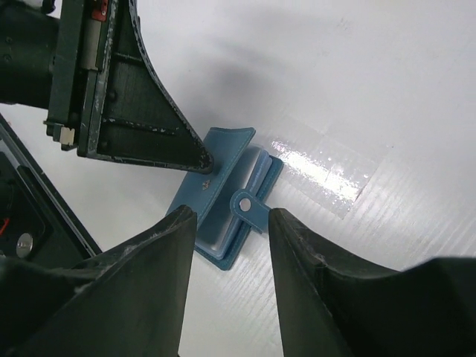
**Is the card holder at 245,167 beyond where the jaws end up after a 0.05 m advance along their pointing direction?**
Yes

